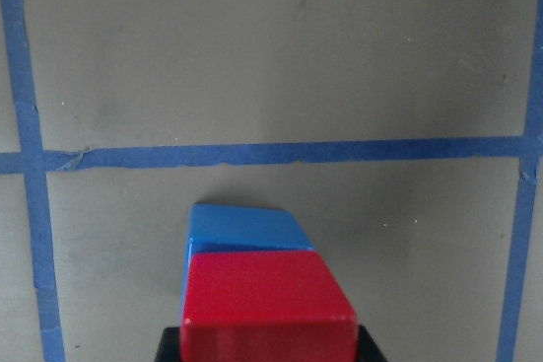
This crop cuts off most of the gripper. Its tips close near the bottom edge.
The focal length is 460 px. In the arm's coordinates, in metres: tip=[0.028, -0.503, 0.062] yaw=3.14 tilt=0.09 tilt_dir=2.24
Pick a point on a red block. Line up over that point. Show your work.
Red block: at (268, 337)
Where the gripper would land: (264, 353)
Error right in the picture ≈ -0.003 m
Error up in the picture ≈ 0.022 m
Picture right, in the arm's axes = (cos(yaw), sin(yaw)) = (cos(3.14), sin(3.14)) = (-1.000, 0.002)
Picture up, in the arm's axes = (-sin(yaw), cos(yaw)) = (-0.002, -1.000)
Move = error right × picture right + error up × picture up = -0.003 × (-1.000, 0.002) + 0.022 × (-0.002, -1.000) = (0.003, -0.022) m
New position = tip + move = (0.028, -0.503) + (0.003, -0.022) = (0.031, -0.525) m
Distance to move = √(0.003² + (-0.022)²) = 0.022 m
Lined up before the move (within 0.02 m)? 0.022 ≥ 0.02, so no
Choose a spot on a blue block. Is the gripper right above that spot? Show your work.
Blue block: at (220, 229)
Where the gripper would land: (264, 353)
Error right in the picture ≈ -0.014 m
Error up in the picture ≈ 0.037 m
Picture right, in the arm's axes = (cos(yaw), sin(yaw)) = (cos(3.14), sin(3.14)) = (-1.000, 0.002)
Picture up, in the arm's axes = (-sin(yaw), cos(yaw)) = (-0.002, -1.000)
Move = error right × picture right + error up × picture up = -0.014 × (-1.000, 0.002) + 0.037 × (-0.002, -1.000) = (0.014, -0.037) m
New position = tip + move = (0.028, -0.503) + (0.014, -0.037) = (0.042, -0.540) m
Distance to move = √(0.014² + (-0.037)²) = 0.040 m
Lined up (within 0.02 m)? 0.040 ≥ 0.02, so no
